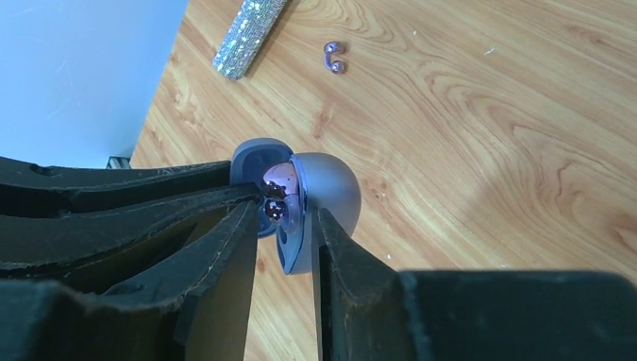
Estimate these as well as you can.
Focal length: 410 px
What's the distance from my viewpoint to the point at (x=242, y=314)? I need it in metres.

0.118 m.

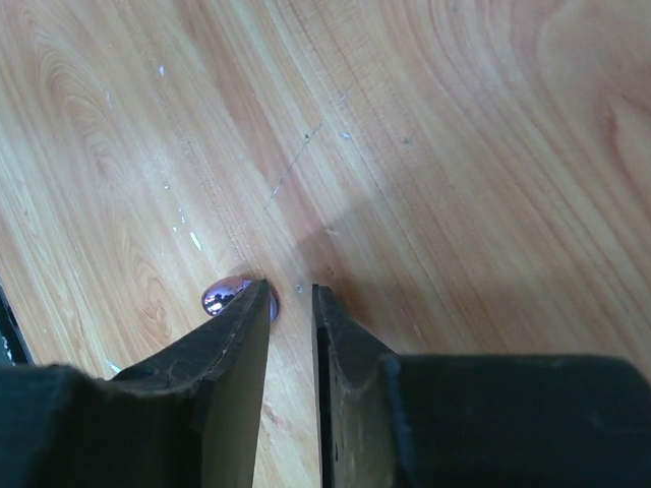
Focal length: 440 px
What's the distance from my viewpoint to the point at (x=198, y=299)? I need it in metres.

0.189 m.

